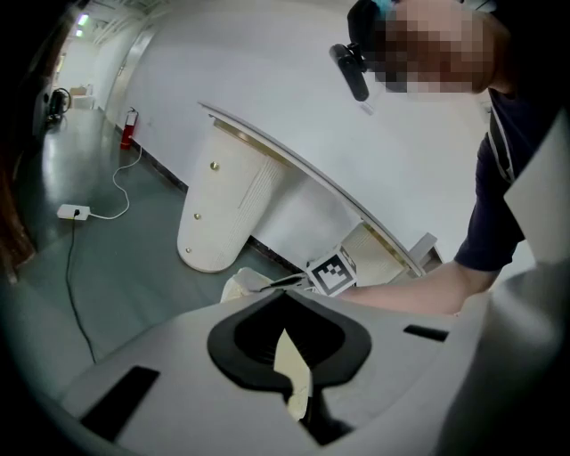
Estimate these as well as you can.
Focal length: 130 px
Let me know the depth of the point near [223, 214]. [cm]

about 50.3cm

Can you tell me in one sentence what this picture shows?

A fisheye view of an indoor space with a grey-green floor and white walls, where a person in a dark top with a blurred face reaches an arm in near a black-and-white square marker.

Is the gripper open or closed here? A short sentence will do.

I can't tell for sure whether it's open or closed from this view.

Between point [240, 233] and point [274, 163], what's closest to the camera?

point [274, 163]

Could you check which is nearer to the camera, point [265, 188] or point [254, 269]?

point [265, 188]

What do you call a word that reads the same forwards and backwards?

A palindrome

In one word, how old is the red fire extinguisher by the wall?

Unknown

